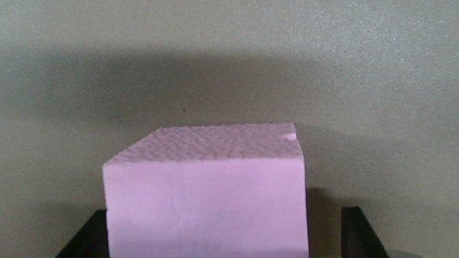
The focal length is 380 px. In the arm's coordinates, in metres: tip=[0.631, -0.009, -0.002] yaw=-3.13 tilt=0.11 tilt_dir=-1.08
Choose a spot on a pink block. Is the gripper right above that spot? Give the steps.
Pink block: at (205, 211)
Going straight down, the gripper lands at: (229, 213)
Gap right in the picture: about -0.001 m
Gap up in the picture: about 0.023 m
Picture right, in the arm's axes = (cos(yaw), sin(yaw)) = (cos(-3.13), sin(-3.13)) = (-1.000, -0.012)
Picture up, in the arm's axes = (-sin(yaw), cos(yaw)) = (0.012, -1.000)
Move = gap right * picture right + gap up * picture up = -0.001 * (-1.000, -0.012) + 0.023 * (0.012, -1.000) = (0.001, -0.023) m
Target = tip + move = (0.631, -0.009) + (0.001, -0.023) = (0.632, -0.032) m
Distance to move = sqrt(0.001^2 + (-0.023)^2) = 0.023 m
Lined up (within 0.02 m)? 0.023 >= 0.02, so no
